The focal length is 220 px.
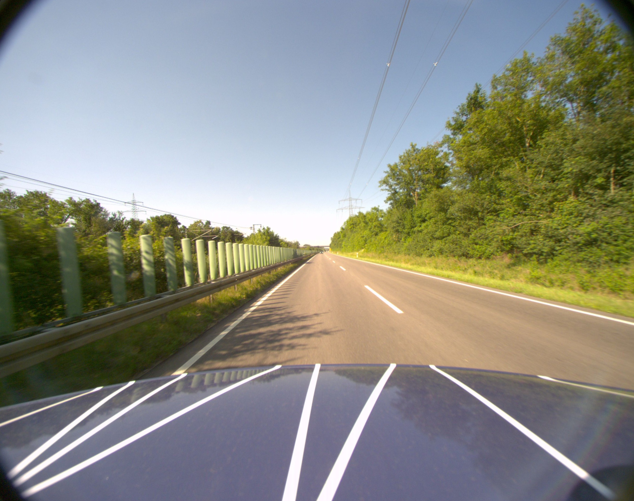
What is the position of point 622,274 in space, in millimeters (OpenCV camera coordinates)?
(9438, 655, 6896)

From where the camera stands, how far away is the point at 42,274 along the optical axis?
429 cm

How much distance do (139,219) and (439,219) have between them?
6107 centimetres

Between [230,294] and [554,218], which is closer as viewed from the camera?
[230,294]

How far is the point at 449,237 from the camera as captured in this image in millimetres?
17508

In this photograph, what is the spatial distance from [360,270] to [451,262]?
642cm

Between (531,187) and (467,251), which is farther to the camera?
(467,251)

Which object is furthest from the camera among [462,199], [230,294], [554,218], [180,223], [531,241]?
[180,223]

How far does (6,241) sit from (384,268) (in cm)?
1870

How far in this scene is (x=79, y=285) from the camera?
16.9 ft

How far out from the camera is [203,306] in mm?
6373

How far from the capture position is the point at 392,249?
101ft

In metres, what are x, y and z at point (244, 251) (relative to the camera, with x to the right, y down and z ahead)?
(-3.34, -0.08, 10.16)

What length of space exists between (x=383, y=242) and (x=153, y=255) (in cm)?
3326

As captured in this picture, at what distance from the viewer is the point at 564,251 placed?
8.92m

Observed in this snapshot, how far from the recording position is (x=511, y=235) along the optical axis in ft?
32.9

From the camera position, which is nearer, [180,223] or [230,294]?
[230,294]

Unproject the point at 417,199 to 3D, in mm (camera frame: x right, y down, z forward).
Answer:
(11917, -6508, 26843)

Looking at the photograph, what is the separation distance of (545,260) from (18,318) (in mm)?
15784

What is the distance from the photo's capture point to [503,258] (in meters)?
12.6

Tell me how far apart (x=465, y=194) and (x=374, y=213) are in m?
31.8

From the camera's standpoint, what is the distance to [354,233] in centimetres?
7185

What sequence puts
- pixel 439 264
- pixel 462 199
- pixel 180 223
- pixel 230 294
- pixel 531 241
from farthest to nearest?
1. pixel 180 223
2. pixel 439 264
3. pixel 462 199
4. pixel 531 241
5. pixel 230 294
